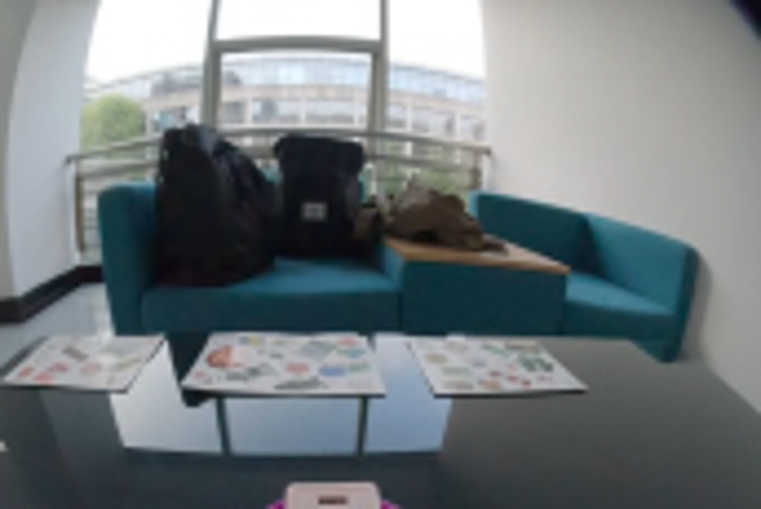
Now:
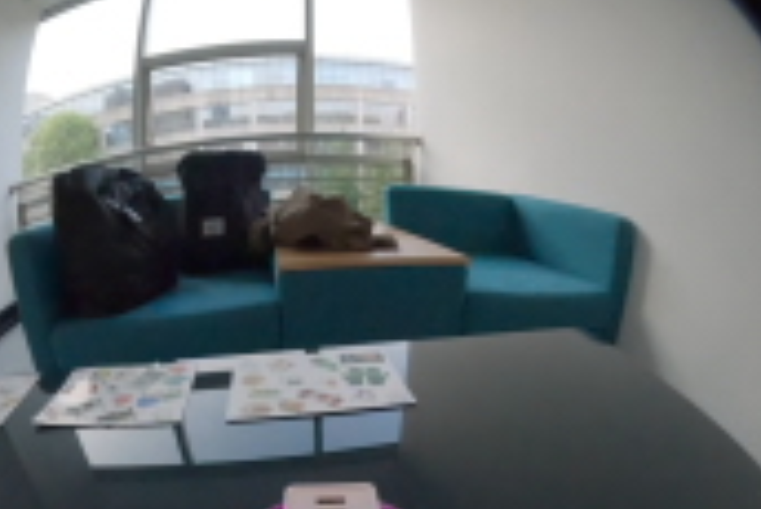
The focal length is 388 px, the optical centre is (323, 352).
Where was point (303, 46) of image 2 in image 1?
[378, 47]
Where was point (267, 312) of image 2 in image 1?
[386, 298]
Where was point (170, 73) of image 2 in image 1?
[242, 59]
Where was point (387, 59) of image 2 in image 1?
[459, 68]
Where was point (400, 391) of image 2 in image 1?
[568, 378]
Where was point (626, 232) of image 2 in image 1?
[691, 260]
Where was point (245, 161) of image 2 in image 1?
[347, 150]
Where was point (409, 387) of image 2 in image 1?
[572, 375]
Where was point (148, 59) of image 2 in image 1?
[220, 43]
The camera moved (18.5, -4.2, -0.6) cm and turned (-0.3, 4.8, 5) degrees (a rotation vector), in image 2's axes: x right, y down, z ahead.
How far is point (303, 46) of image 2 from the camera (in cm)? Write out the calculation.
Same point in image 1: (378, 47)
Lens distortion: too large to triangulate
Depth by eye ~ 229.7 cm
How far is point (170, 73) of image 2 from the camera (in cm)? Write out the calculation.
Same point in image 1: (242, 59)
Lens distortion: too large to triangulate
Depth by eye ~ 225.0 cm
